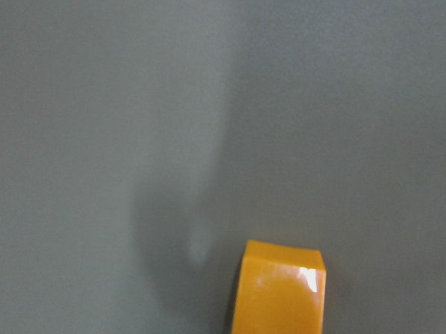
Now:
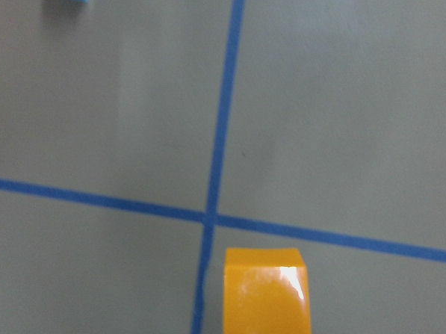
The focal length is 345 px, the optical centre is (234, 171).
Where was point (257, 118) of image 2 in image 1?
out of view
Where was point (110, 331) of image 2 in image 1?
out of view
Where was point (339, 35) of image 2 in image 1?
out of view
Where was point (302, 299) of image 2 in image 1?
moved
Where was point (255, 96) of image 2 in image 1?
out of view
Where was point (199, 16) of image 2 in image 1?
out of view
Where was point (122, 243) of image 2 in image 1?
out of view
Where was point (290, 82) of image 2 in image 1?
out of view
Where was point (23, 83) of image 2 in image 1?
out of view
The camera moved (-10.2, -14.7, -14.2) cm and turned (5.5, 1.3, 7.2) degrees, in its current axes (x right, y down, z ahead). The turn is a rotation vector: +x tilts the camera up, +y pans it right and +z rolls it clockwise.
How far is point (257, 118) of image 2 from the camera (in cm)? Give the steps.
Match in image 1: out of view, so can't triangulate
Depth by eye ≈ 28.4 cm
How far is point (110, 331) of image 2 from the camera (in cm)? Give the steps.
Match in image 1: out of view, so can't triangulate
Depth by eye ≈ 31.3 cm
